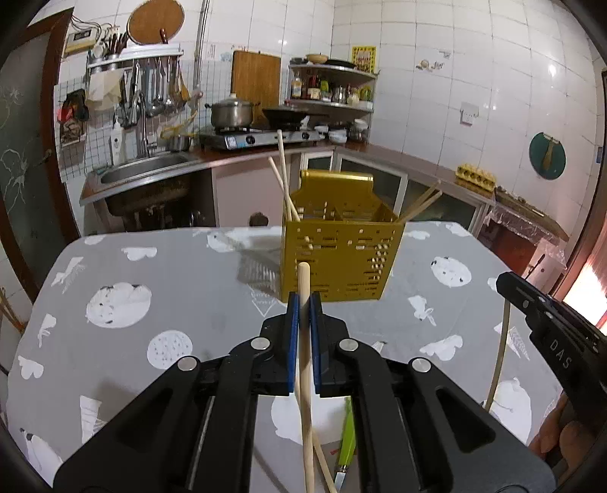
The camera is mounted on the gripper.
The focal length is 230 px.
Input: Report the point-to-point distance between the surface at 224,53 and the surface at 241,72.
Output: Approximately 20 cm.
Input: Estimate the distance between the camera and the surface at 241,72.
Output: Approximately 130 cm.
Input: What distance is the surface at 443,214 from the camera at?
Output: Approximately 122 cm.
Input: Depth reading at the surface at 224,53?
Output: Approximately 114 cm.
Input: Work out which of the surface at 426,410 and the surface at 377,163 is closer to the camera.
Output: The surface at 426,410.
